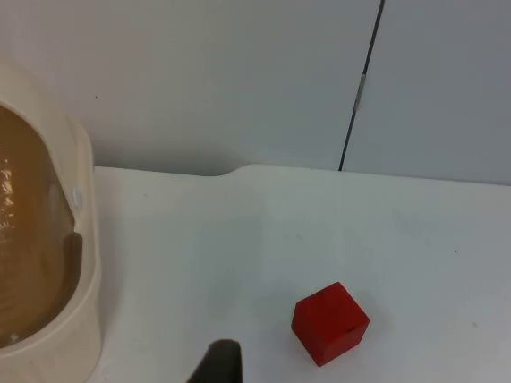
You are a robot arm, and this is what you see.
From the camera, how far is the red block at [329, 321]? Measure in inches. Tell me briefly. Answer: The depth is 19.7 in.
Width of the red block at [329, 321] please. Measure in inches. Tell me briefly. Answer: roughly 2.7 in
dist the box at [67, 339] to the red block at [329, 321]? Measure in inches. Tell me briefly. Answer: They're about 8.8 in apart.
